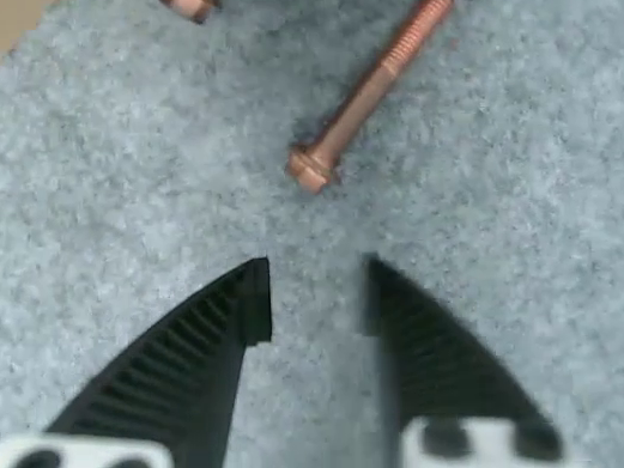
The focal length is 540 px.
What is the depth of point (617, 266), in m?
0.197
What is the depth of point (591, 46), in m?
0.178
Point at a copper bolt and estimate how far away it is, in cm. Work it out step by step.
Position in the image: (313, 162)
Opposite edges: (298, 180), (453, 2)
Apparent size = √((453 − 298)² + (180 − 2)²) = 236 px
Actual size ≈ 7.4 cm
Distance from the camera = focal length × actual size ÷ apparent size = 540 × 7.4 ÷ 236 = 16.9 cm
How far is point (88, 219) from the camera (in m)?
0.193
